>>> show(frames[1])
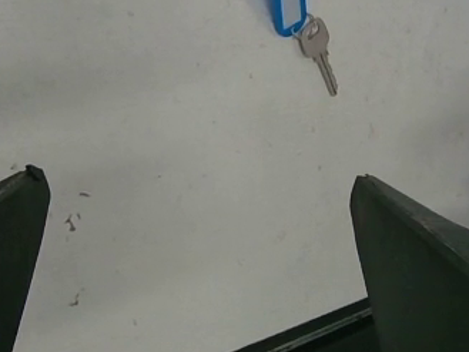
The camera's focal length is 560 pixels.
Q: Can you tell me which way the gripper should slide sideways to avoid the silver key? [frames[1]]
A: left
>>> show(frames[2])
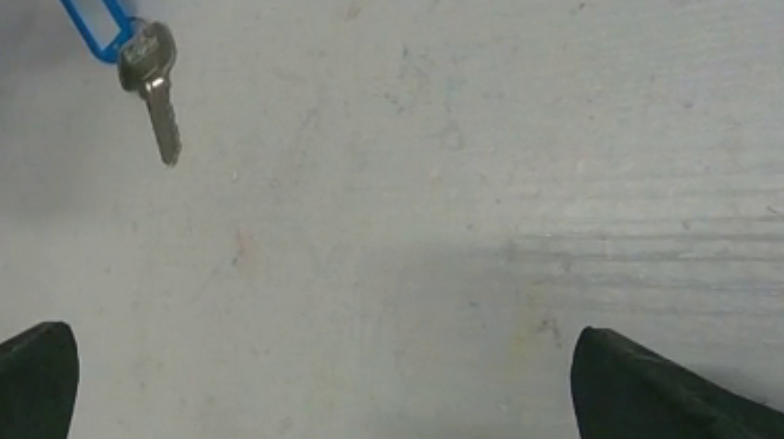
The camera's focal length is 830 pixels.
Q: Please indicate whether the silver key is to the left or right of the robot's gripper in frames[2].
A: left
